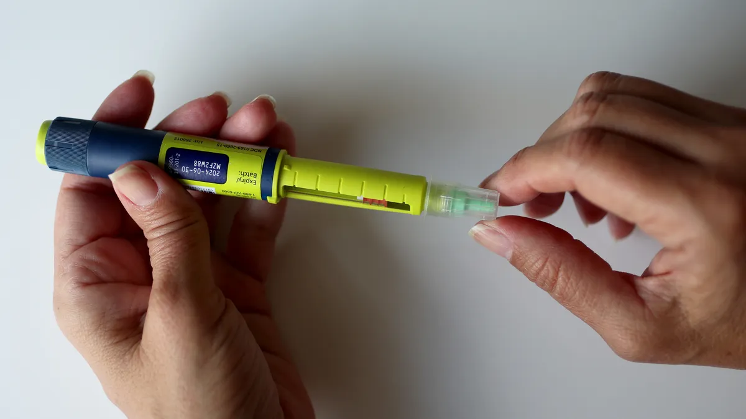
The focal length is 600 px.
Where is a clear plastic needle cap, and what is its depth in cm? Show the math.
Pixel: (460, 201)
Opposite edges: (425, 197), (497, 205)
Size in pixels = √((497 − 425)² + (205 − 197)²) = 72 px
True size ≈ 2.4 cm
Distance from the camera = focal length × true size / size in pixels = 600 × 2.4 / 72 = 20.0 cm
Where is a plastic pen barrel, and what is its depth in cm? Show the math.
Pixel: (252, 169)
Opposite edges: (40, 139), (495, 207)
Size in pixels = √((495 − 40)² + (207 − 139)²) = 460 px
True size ≈ 15.7 cm
Distance from the camera = focal length × true size / size in pixels = 600 × 15.7 / 460 = 20.5 cm
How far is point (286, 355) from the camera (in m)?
0.240
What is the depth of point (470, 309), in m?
0.241
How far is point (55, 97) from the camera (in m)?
0.259
